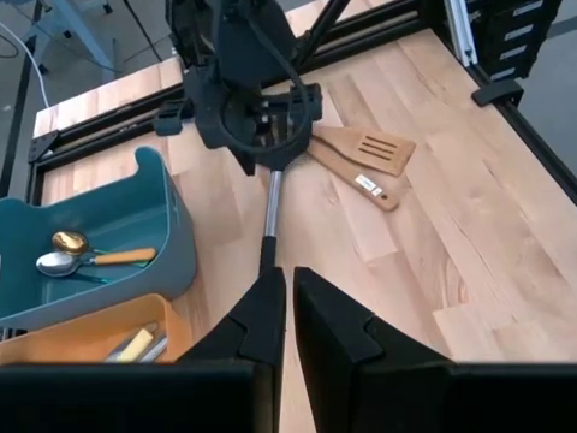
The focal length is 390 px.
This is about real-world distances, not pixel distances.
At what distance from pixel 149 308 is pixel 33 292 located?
8.26 inches

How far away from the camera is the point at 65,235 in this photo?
55.7cm

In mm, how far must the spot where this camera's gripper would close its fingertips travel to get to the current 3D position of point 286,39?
255

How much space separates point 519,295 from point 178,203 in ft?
1.31

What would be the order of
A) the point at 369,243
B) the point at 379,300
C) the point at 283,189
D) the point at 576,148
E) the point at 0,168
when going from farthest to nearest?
the point at 0,168
the point at 576,148
the point at 283,189
the point at 369,243
the point at 379,300

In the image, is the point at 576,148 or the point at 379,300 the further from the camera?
the point at 576,148

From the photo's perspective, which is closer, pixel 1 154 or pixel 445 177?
pixel 445 177

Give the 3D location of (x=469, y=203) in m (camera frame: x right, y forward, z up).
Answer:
(0.219, 0.494, 0.015)

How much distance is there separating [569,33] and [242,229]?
6.004 ft

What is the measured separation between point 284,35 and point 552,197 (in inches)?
14.78

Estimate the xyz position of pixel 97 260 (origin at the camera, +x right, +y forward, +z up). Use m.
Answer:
(-0.279, 0.545, -0.064)

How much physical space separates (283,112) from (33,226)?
40.5cm

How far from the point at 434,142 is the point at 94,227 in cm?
51.3

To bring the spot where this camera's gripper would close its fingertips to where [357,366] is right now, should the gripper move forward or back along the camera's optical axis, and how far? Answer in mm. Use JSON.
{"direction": "back", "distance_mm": 50}

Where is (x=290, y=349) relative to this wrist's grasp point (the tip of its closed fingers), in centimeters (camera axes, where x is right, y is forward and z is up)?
(0.1, 33.6, -13.2)

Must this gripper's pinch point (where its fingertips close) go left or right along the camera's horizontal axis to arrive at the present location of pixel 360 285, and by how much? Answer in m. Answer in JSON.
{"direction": "right", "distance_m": 0.083}

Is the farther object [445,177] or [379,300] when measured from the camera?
[445,177]

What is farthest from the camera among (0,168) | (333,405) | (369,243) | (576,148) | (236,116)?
(0,168)

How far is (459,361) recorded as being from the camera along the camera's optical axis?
0.41 m

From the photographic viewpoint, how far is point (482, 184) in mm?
504

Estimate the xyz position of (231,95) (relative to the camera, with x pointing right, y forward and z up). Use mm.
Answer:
(-54, 363, 114)

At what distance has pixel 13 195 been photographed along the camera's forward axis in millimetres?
1970

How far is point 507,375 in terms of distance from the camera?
3.7 cm

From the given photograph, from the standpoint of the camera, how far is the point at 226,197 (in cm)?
57.1

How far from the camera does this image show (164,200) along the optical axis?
0.56m

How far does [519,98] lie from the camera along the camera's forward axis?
567mm

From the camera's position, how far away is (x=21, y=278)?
512 mm
